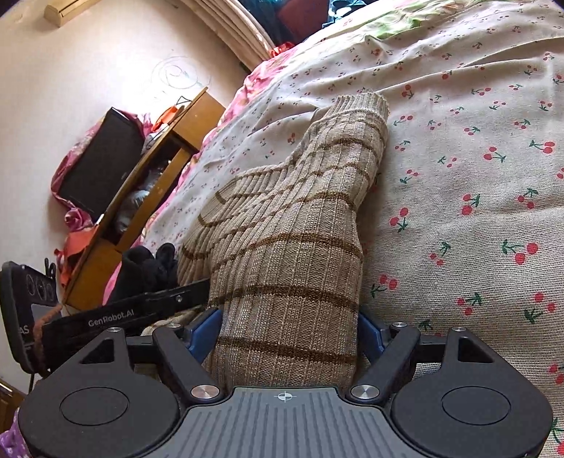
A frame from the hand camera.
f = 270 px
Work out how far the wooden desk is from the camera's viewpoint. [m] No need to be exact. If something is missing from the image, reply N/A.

1.32 metres

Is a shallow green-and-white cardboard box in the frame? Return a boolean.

False

